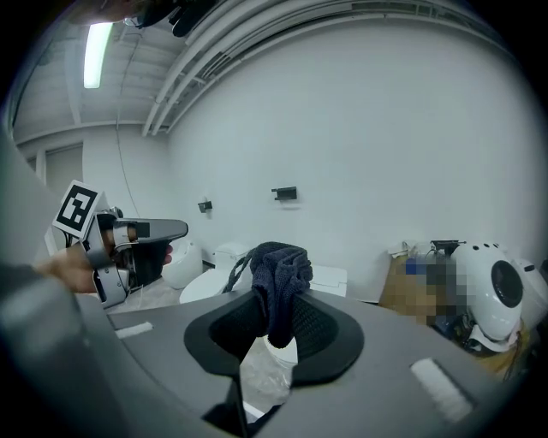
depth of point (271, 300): 8.9 cm
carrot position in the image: no carrot in view
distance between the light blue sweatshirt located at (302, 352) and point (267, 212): not found
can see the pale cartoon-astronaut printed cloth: no
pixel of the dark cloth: (280, 262)
